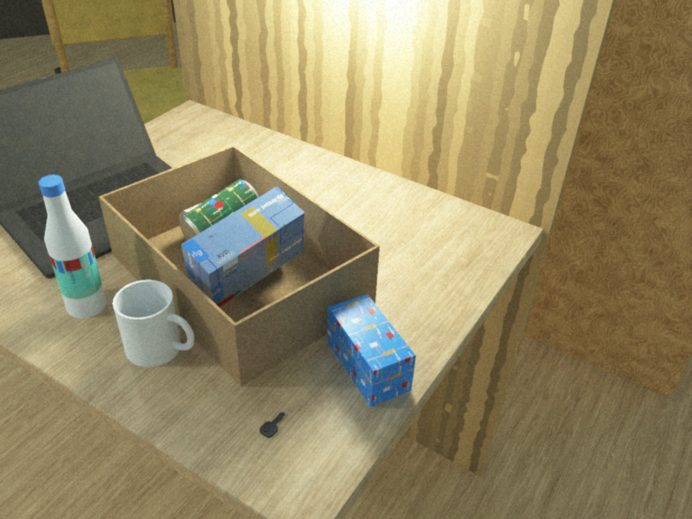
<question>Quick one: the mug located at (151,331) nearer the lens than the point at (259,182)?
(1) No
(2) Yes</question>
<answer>2</answer>
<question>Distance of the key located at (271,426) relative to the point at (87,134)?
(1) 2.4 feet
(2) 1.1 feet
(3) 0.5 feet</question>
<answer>1</answer>
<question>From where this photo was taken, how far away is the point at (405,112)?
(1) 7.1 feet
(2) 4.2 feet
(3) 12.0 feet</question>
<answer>2</answer>
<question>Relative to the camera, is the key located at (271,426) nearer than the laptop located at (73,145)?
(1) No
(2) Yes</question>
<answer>2</answer>
